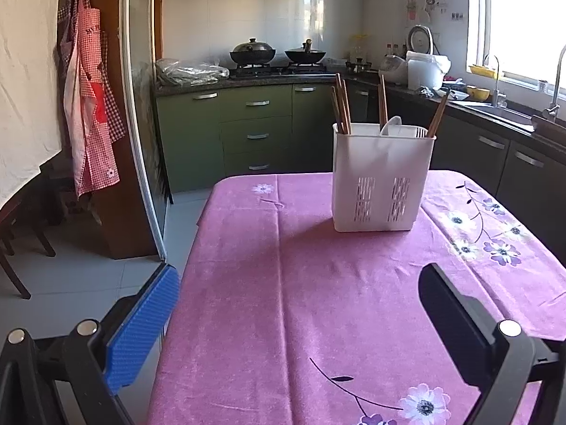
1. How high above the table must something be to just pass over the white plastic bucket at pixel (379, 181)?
15 cm
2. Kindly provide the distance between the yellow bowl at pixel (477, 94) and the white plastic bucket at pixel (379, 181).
132 cm
